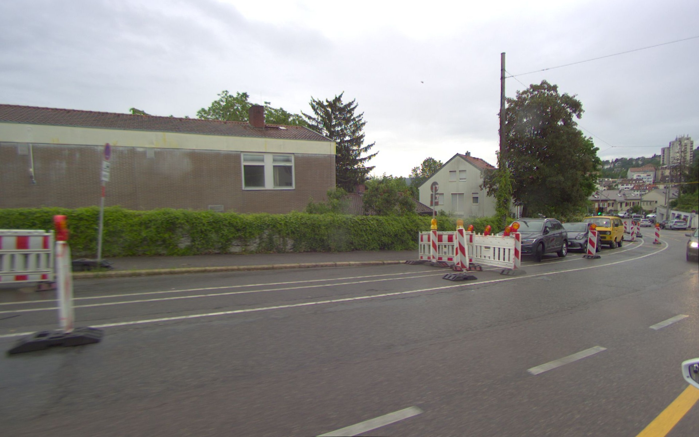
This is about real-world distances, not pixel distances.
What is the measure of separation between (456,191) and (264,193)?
29819mm

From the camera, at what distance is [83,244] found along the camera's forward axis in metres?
9.96

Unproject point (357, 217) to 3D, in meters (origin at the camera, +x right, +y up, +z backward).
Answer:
(0.22, 0.15, -14.38)

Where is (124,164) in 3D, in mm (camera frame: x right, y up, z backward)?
(-11465, 2727, -18052)

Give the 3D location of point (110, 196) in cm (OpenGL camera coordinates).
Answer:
(-1201, 117, -1786)

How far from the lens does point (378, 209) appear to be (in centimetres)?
1595

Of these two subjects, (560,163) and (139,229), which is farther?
(560,163)

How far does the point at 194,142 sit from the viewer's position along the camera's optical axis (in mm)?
19567

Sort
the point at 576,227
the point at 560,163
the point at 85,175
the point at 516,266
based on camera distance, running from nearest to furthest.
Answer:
the point at 516,266 < the point at 576,227 < the point at 85,175 < the point at 560,163

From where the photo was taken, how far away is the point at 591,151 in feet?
130

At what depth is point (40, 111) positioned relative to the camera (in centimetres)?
1907

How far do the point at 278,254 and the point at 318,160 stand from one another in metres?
12.6

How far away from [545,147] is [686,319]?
32875mm

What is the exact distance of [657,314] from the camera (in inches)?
231

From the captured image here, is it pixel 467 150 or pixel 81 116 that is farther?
pixel 467 150

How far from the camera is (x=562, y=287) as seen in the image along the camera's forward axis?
8.00 metres

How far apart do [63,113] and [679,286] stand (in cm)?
2656

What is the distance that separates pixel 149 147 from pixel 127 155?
107 centimetres

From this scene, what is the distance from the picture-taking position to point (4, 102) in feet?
64.9

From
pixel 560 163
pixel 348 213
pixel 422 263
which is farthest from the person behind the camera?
pixel 560 163

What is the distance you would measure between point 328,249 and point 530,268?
6690mm

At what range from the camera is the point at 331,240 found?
1348cm

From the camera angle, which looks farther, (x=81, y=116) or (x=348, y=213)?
(x=81, y=116)
